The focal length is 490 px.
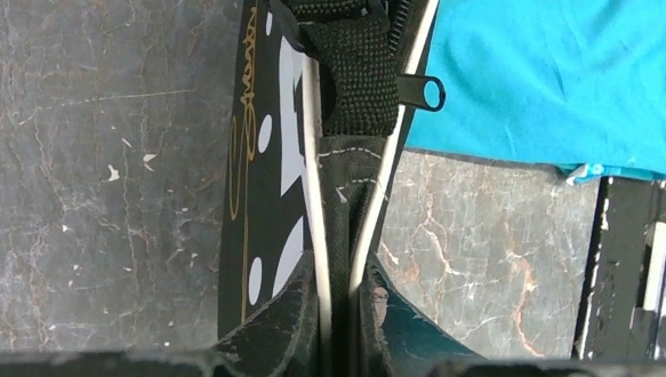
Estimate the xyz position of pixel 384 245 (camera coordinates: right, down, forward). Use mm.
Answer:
(37, 41, 352)

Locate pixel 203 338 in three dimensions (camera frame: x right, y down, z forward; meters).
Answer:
(-0.086, 0.101, 0.331)

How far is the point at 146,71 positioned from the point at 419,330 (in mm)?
309

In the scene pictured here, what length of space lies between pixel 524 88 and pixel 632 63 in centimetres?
9.3

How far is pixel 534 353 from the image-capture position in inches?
14.20

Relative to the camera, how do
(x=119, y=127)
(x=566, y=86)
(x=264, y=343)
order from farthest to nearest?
(x=566, y=86)
(x=119, y=127)
(x=264, y=343)

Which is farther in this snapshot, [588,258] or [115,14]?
[588,258]

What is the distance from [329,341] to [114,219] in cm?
28.7

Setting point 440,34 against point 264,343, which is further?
point 440,34

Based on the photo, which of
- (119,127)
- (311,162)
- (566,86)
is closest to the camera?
(311,162)

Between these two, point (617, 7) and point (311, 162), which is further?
point (617, 7)

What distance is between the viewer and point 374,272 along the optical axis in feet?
0.39

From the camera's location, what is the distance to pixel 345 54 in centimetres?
10.2

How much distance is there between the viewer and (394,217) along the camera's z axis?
1.164 ft

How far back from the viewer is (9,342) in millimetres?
315

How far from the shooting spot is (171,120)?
33.9 cm

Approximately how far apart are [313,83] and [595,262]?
347 mm

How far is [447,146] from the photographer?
352mm

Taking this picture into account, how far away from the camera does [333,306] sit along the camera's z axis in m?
0.10

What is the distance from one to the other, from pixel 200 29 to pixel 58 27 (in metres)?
0.09

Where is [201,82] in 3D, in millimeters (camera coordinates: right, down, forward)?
(-90, -73, 344)

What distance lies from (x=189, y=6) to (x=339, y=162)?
0.938 ft

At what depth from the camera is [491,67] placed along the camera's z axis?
35.4 centimetres
